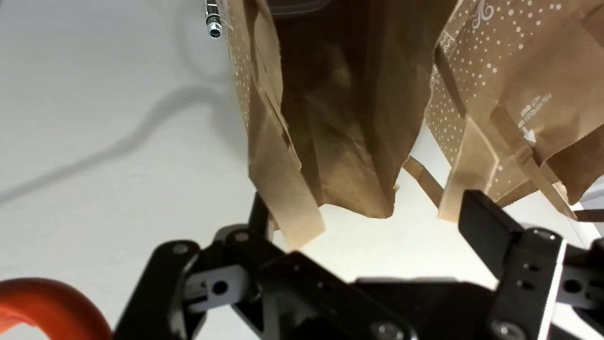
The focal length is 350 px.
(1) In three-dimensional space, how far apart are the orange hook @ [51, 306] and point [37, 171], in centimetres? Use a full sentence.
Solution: The actual distance between the orange hook @ [51, 306] and point [37, 171] is close to 42.1 centimetres.
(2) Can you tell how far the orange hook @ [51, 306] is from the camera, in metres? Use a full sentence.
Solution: The orange hook @ [51, 306] lies at roughly 0.112 metres from the camera.
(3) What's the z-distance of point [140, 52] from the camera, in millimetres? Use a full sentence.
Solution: From the viewpoint of this photo, point [140, 52] is 591 millimetres away.
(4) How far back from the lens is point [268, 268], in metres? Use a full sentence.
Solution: The range from the camera to point [268, 268] is 0.093 metres.
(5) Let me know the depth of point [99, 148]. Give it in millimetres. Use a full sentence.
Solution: In camera coordinates, point [99, 148] has a depth of 481 millimetres.
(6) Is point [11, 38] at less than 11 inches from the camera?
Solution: No.
